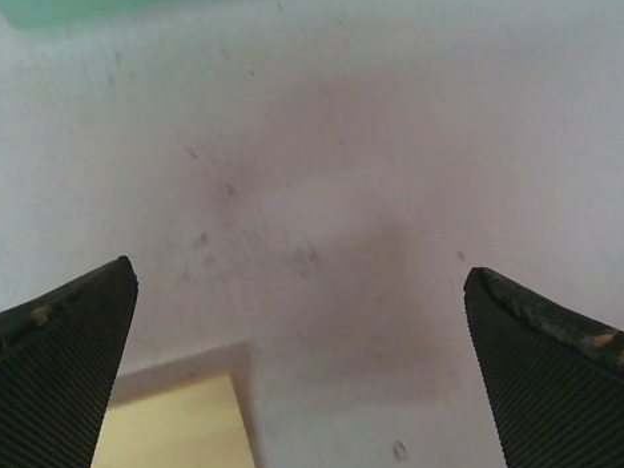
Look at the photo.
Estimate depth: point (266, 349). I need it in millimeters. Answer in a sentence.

The z-distance from the camera to point (266, 349) is 187 mm.

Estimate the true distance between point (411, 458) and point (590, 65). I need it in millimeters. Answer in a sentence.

The distance separating point (411, 458) and point (590, 65) is roughly 178 mm.

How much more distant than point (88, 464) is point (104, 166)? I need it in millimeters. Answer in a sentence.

The distance from the camera to point (104, 166) minus the distance to point (88, 464) comes out to 73 mm.

